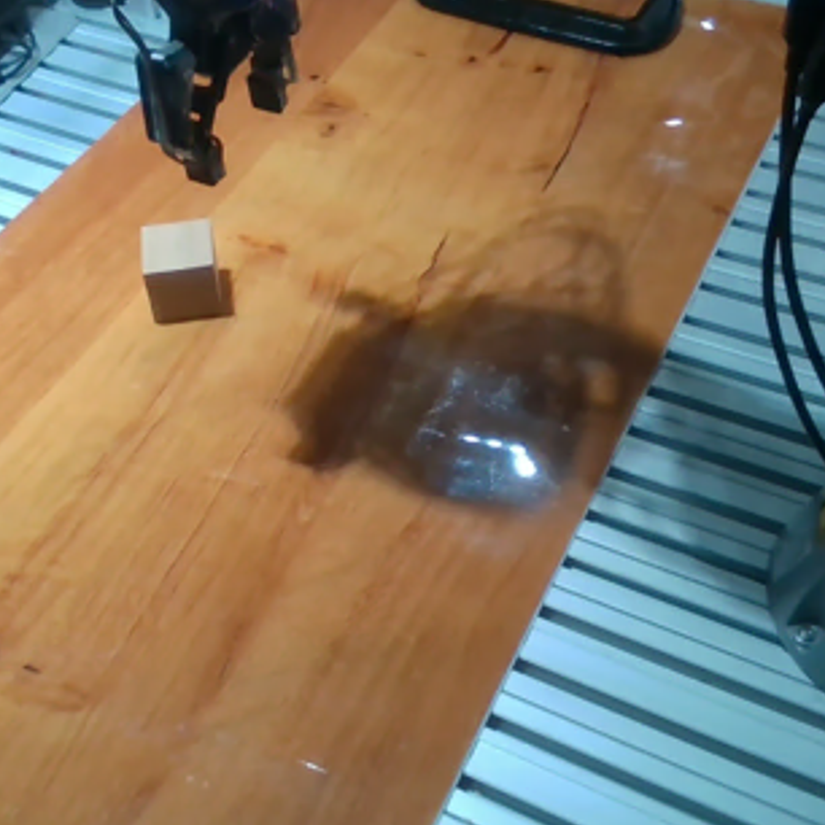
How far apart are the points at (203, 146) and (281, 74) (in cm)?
9.4
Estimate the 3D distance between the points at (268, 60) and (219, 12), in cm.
11.1
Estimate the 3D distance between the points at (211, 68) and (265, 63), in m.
0.082
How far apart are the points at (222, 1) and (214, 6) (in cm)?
0.6
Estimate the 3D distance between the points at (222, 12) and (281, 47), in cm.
10.4
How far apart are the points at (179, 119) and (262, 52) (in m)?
0.117
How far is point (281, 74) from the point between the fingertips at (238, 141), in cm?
5.5
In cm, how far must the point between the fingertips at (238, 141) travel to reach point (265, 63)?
5.6
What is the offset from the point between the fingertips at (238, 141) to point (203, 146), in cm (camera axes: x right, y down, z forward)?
-1.5, 1.5, -5.4
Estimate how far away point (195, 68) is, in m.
0.772
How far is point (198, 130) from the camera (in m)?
0.774
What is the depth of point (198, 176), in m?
0.803
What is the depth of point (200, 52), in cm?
75.1
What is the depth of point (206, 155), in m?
0.795
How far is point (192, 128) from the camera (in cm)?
77.6
